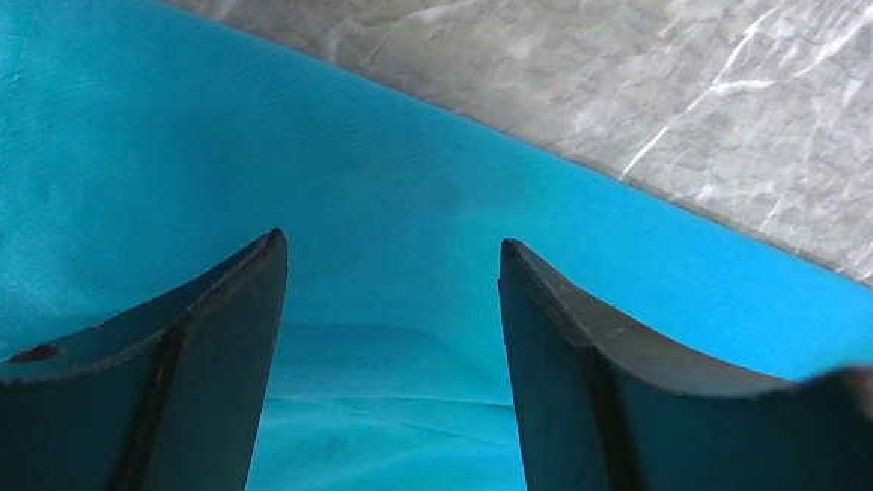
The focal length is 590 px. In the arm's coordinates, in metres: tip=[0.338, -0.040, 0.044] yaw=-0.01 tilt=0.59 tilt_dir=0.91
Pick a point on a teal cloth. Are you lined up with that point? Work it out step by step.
Teal cloth: at (124, 137)
Going straight down, the gripper lands at: (358, 201)
Error right in the image: about -0.058 m
Error up in the image: about 0.027 m
Image right, in the arm's axes = (cos(yaw), sin(yaw)) = (cos(-0.01), sin(-0.01)) = (1.000, -0.010)
Image up, in the arm's axes = (-sin(yaw), cos(yaw)) = (0.010, 1.000)
Move = error right * image right + error up * image up = -0.058 * (1.000, -0.010) + 0.027 * (0.010, 1.000) = (-0.058, 0.028) m
Target = tip + move = (0.338, -0.040) + (-0.058, 0.028) = (0.280, -0.012) m
Length of the move = sqrt((-0.058)^2 + 0.028^2) = 0.064 m
Lined up (within 0.02 m)? 0.064 >= 0.02, so no
